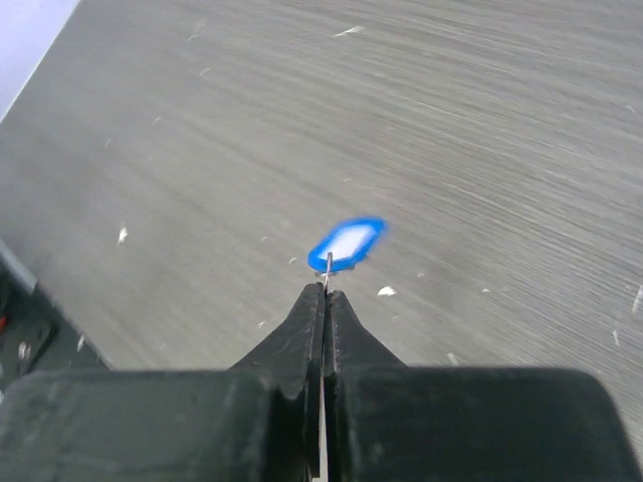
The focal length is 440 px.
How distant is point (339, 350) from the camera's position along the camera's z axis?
8.9cm

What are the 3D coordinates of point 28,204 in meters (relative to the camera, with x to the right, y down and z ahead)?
(-0.344, -0.043, 0.518)

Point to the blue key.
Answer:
[347,245]

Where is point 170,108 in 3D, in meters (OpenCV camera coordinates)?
(-0.159, -0.139, 0.463)

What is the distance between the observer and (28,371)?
433 millimetres

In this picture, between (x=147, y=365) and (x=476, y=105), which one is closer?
(x=476, y=105)

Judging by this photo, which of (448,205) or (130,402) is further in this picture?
(448,205)

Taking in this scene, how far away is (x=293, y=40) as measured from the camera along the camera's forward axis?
42.1cm

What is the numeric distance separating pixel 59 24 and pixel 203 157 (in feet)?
1.272

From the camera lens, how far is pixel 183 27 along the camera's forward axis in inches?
19.45

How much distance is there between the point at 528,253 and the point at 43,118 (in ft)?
1.909

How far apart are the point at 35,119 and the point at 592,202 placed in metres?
0.626

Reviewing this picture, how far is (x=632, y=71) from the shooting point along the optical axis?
28.8 centimetres

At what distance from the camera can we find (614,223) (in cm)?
26.7

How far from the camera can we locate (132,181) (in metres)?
0.456

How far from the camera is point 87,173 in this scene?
19.25 inches

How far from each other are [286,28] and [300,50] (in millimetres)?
35

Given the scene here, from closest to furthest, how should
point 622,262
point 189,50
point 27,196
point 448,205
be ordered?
point 622,262 → point 448,205 → point 189,50 → point 27,196
